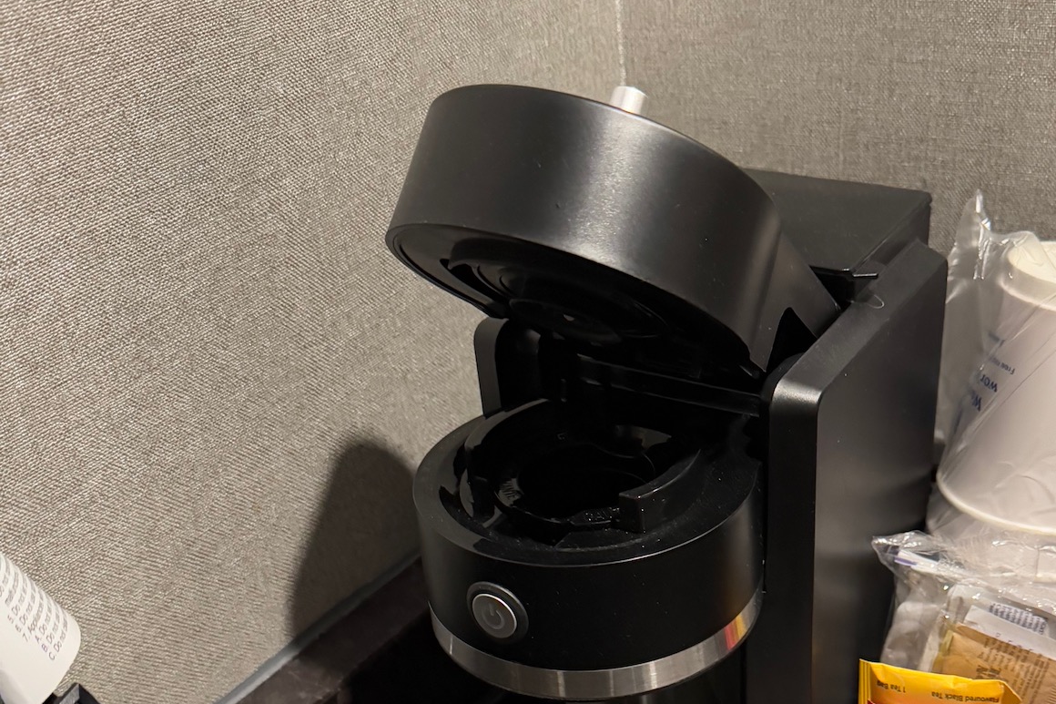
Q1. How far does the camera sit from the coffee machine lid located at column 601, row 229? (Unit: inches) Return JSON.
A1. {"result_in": 20.2}

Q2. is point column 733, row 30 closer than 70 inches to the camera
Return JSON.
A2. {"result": true}

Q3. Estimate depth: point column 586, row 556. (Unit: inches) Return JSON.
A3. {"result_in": 22.5}

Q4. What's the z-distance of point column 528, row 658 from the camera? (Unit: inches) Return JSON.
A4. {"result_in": 23.3}

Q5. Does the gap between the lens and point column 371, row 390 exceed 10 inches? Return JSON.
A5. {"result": true}

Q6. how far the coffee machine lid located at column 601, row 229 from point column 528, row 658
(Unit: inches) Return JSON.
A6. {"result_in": 6.2}

